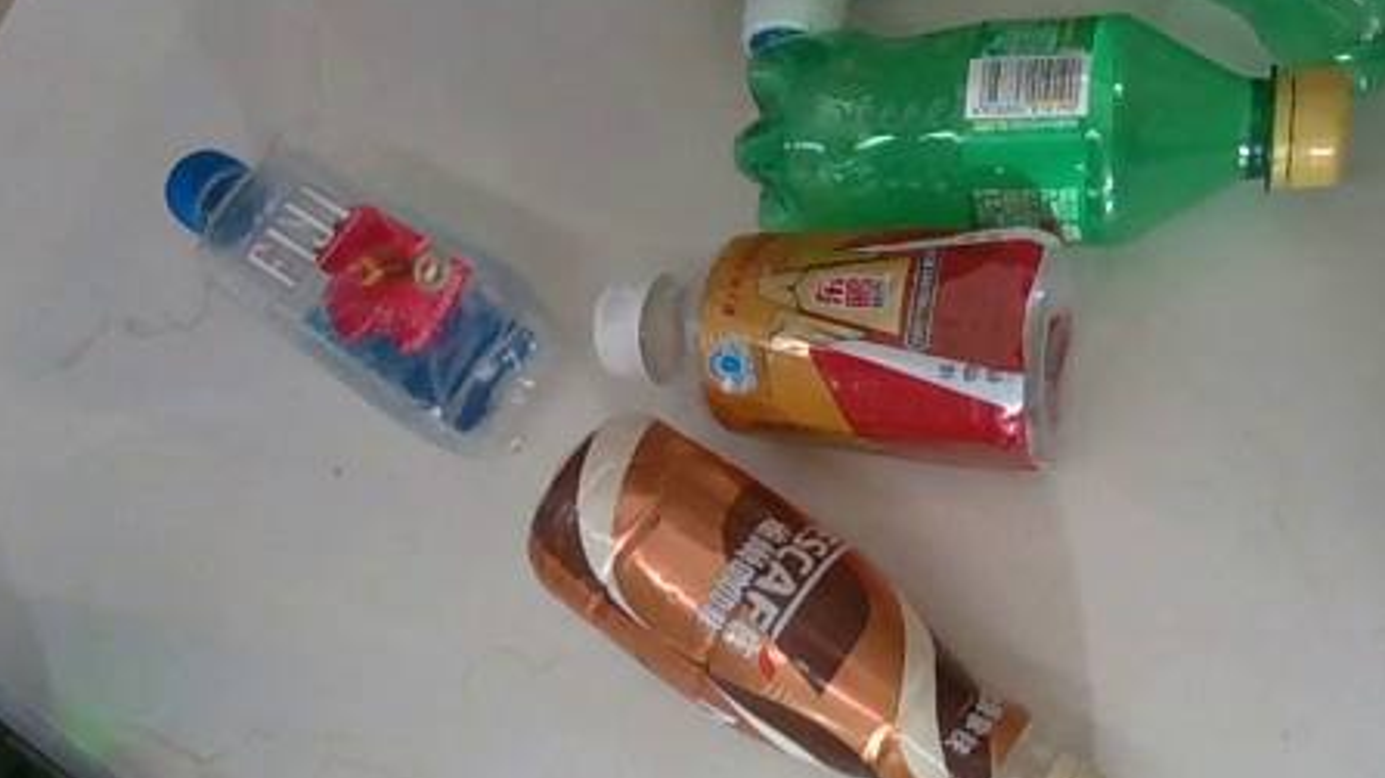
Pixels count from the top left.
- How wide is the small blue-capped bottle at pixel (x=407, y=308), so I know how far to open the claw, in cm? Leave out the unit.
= 5.2
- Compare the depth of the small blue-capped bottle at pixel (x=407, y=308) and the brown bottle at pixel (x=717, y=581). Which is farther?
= small blue-capped bottle
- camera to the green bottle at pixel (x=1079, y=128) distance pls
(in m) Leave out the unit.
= 0.304
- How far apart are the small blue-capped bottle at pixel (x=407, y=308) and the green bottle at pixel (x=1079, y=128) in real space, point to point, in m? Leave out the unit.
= 0.205
